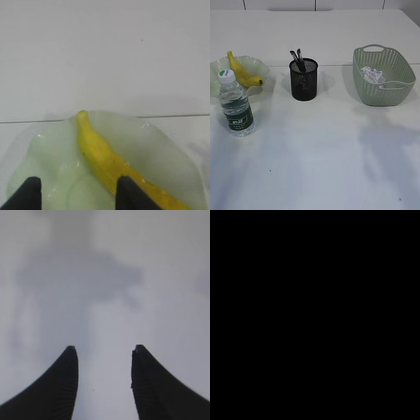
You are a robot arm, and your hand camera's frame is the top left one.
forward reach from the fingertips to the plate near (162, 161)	0.20 m
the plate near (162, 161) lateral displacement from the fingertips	0.11 m to the right
